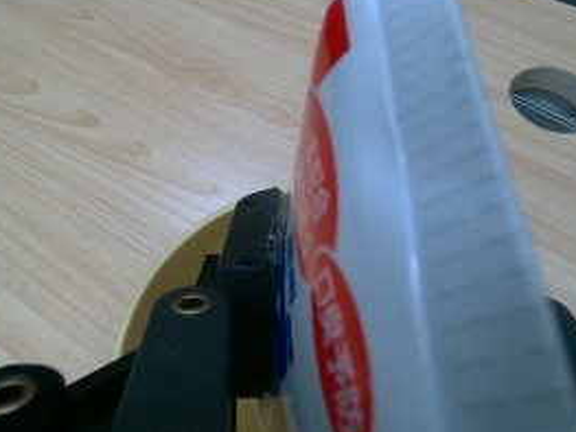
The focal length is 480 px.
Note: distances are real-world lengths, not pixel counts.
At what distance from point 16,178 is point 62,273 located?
0.06m

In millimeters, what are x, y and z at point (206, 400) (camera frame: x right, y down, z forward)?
(-10, 23, 61)

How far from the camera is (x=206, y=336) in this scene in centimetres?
7.3

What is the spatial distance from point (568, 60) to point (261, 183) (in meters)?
0.20

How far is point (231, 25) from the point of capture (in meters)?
0.30

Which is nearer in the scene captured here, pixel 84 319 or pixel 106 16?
pixel 84 319

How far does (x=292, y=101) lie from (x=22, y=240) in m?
0.15

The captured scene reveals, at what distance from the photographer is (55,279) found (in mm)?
219

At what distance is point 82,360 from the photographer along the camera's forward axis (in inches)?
7.88

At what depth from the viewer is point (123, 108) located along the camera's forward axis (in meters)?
0.27

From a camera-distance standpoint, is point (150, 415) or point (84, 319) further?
point (84, 319)

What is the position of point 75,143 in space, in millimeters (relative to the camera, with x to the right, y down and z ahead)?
(-114, -39, 257)

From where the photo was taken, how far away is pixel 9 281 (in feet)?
0.72

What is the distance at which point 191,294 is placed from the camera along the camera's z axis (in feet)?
0.27

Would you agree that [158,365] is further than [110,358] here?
No

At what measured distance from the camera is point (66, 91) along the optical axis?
277 mm

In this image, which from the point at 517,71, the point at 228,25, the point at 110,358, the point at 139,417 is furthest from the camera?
the point at 228,25

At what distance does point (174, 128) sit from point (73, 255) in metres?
0.09

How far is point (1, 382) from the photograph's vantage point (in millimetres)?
67

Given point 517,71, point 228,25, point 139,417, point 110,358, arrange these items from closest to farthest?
point 139,417 → point 110,358 → point 517,71 → point 228,25

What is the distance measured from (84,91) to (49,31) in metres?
0.06

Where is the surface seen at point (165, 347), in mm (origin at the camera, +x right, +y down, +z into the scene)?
(-18, 19, 70)

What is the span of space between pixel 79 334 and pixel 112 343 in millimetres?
15
